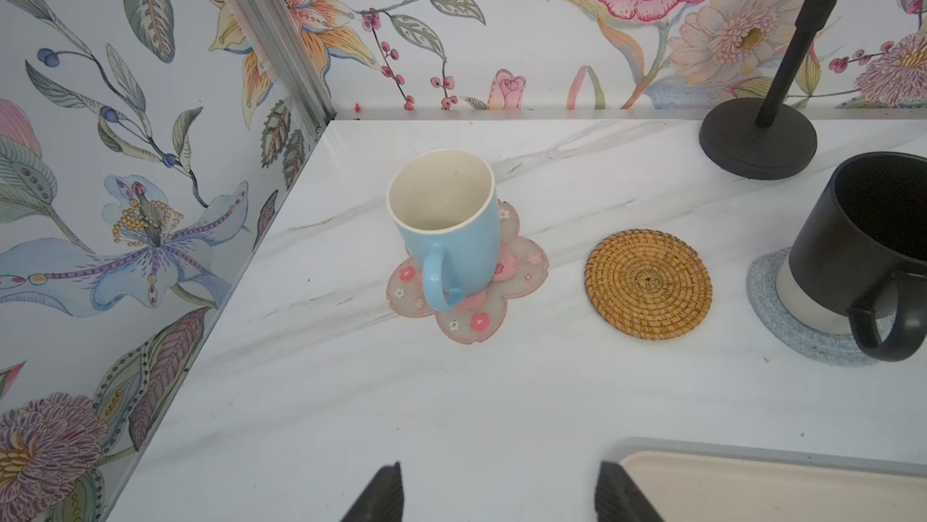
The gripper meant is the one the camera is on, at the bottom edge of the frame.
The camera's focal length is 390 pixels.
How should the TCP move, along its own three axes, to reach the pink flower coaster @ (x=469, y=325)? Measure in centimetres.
Left by 2.4 centimetres; down by 11.1 centimetres; forward by 22.6 centimetres
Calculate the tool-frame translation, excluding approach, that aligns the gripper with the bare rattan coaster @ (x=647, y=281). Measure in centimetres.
Right by 13.6 centimetres; down by 8.1 centimetres
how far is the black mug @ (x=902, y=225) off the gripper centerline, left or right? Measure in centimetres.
Right by 28.9 centimetres
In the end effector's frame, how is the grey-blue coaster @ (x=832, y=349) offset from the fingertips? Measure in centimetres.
Right by 25.8 centimetres; down by 10.0 centimetres; forward by 17.6 centimetres
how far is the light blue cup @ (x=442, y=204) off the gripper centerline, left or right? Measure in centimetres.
Left by 4.6 centimetres
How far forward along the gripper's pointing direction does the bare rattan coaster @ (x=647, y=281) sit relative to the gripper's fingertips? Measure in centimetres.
24.4 centimetres
